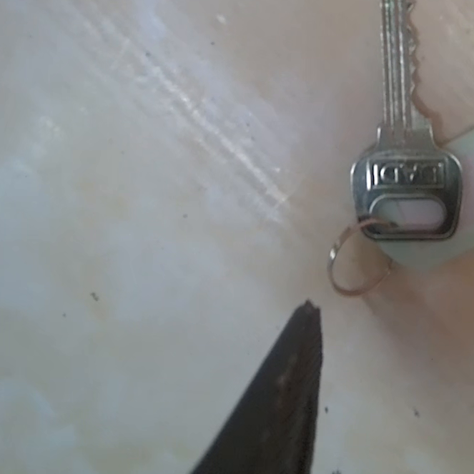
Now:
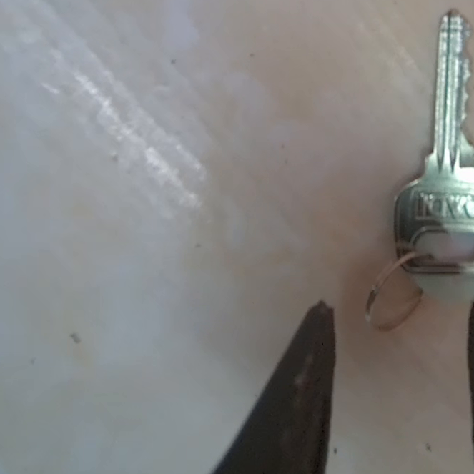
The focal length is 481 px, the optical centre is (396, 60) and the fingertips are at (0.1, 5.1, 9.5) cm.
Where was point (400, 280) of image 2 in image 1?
[364, 247]
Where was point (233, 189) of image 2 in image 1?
[208, 164]
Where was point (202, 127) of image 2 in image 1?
[177, 110]
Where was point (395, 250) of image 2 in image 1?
[357, 218]
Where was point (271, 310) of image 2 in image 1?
[250, 275]
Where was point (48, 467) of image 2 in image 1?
[87, 405]
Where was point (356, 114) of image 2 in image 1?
[311, 90]
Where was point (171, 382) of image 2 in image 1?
[175, 337]
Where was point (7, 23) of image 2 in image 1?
[17, 33]
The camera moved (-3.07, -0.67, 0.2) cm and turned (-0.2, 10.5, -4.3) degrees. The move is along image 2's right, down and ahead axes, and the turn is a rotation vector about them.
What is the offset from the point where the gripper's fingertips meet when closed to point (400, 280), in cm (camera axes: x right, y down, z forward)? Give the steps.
Same point in image 1: (364, 247)
Lens distortion: small
With the camera's turn undone = (364, 247) rotated by (0.2, -10.5, 4.3) degrees = (259, 245)
Parallax in x = 259 - 400 = -141 px
Pixels from centre = 259 - 396 = -137 px
Depth = (focal length * move right - pixels from centre * move ahead) / parallax = (481 * (-3.07) - (-137) * 0.2) / (-141) = (-1476.67 - (-27.4)) / (-141) = -1449.27 / (-141) = 10.3 cm
Right of the camera: about 0.1 cm
Down from the camera: about 4.4 cm
Offset = (right, down, depth) - fingertips = (0.1, 4.4, 10.3) - (0.1, 5.1, 9.5) = (0.0, -0.7, 0.8) cm
Between the fingers? maybe
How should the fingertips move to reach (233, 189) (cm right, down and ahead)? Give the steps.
Same point in image 1: (208, 164)
Lens distortion: small
With the camera's turn undone = (208, 164) rotated by (0.2, -10.5, 4.3) degrees = (89, 153)
Parallax in x = 89 - 233 = -144 px
Pixels from centre = 89 - 396 = -307 px
Depth = (focal length * move right - pixels from centre * move ahead) / parallax = (481 * (-3.07) - (-307) * 0.2) / (-144) = (-1476.67 - (-61.4)) / (-144) = -1415.27 / (-144) = 9.8 cm
Right of the camera: about -3.4 cm
Down from the camera: about 2.5 cm
Offset = (right, down, depth) - fingertips = (-3.4, 2.5, 9.8) - (0.1, 5.1, 9.5) = (-3.5, -2.6, 0.3) cm
Between the fingers? no
